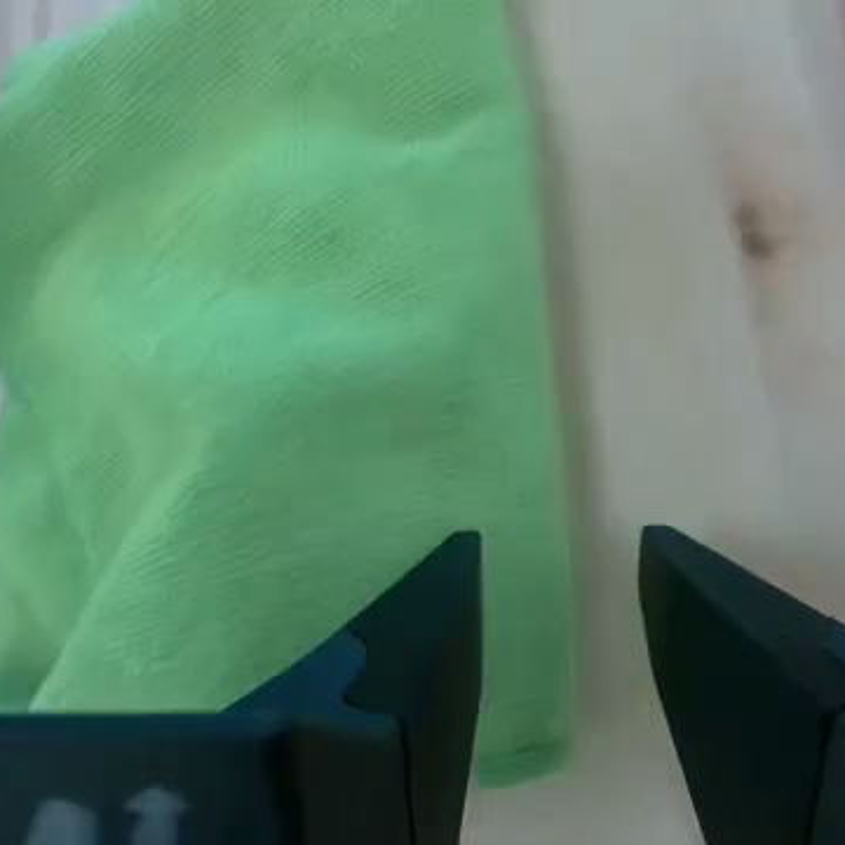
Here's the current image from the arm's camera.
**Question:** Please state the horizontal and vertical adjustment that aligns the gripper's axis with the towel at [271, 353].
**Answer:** The in-plane displacement from the gripper axis to the towel at [271, 353] amounts to 5 centimeters to the left and 2 centimeters up.

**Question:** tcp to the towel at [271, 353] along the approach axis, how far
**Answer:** 4 centimeters from the fingertips.

